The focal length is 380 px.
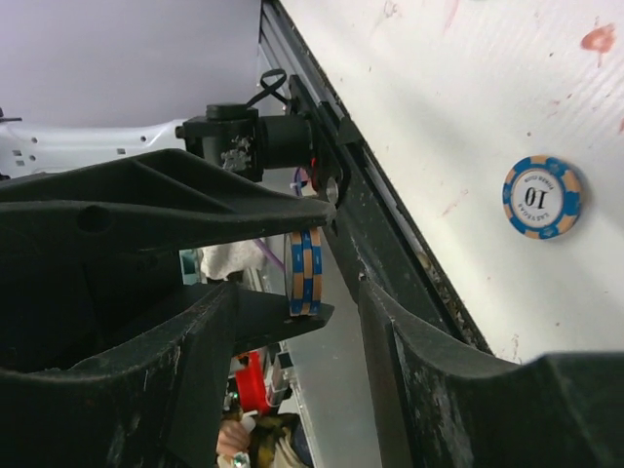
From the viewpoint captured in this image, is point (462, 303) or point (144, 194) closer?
point (144, 194)

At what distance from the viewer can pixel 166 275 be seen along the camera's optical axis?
0.181m

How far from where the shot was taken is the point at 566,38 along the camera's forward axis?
0.164 meters

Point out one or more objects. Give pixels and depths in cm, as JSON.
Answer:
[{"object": "blue chip", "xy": [304, 274], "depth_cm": 13.8}]

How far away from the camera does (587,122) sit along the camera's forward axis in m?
0.161

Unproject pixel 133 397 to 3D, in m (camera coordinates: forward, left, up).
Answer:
(0.062, 0.030, -0.027)

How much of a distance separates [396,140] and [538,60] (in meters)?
0.132

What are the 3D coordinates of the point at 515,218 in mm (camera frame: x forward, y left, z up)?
(194, -102, 9)

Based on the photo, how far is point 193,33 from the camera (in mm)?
607

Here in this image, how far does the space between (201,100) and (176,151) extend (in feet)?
1.952

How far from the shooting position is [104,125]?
0.674 m

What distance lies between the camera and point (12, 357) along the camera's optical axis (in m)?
0.119

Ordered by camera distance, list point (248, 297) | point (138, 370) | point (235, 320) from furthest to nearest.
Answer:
point (248, 297)
point (235, 320)
point (138, 370)

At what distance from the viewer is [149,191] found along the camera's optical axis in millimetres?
150

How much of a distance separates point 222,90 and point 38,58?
27.8 centimetres

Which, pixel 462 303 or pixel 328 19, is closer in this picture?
pixel 462 303

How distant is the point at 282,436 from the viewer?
1021mm

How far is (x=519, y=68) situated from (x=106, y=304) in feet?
0.718
